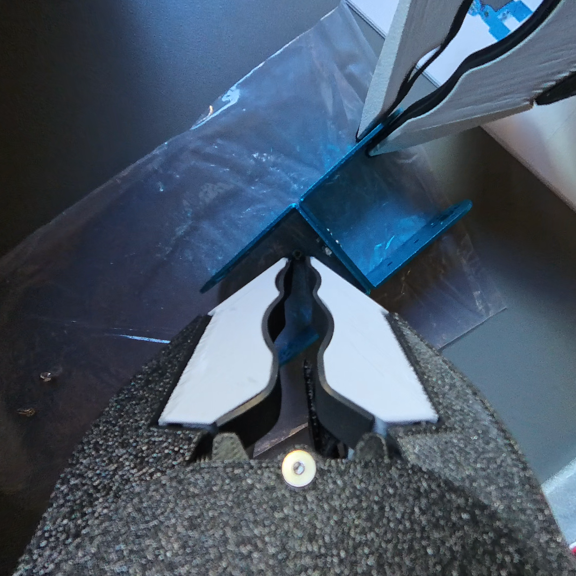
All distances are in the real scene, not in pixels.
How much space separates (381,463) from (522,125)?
0.18 metres

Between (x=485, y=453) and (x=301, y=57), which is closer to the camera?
(x=485, y=453)

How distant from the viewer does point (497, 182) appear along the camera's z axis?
145 mm

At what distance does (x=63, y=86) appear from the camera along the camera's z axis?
0.14m

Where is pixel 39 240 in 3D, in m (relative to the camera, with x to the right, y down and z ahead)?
(-0.132, -0.025, 0.159)

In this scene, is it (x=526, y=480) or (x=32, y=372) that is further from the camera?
(x=32, y=372)

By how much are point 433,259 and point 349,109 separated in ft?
0.30

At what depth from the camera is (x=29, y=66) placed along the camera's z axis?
14.4 cm

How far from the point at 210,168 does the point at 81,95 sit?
70 millimetres

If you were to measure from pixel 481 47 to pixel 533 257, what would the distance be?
0.11 m

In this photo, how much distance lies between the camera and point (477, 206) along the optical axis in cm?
14.7

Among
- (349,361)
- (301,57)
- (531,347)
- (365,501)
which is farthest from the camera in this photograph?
(531,347)

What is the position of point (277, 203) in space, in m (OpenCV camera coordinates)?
(-0.005, -0.045, 0.152)

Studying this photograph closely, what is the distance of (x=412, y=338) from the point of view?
0.08 meters

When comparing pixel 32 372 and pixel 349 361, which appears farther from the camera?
pixel 32 372

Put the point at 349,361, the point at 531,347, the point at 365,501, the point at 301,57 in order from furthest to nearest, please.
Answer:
the point at 531,347 > the point at 301,57 > the point at 349,361 > the point at 365,501

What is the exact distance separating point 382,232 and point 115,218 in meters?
0.14

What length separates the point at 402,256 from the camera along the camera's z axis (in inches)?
5.52

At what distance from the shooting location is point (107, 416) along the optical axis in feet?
0.22

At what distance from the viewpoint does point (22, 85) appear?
146mm

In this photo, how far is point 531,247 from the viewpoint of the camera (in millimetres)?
150

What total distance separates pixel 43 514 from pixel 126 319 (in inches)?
5.65

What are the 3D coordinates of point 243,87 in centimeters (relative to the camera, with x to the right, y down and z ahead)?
(-2.1, -10.0, 14.2)
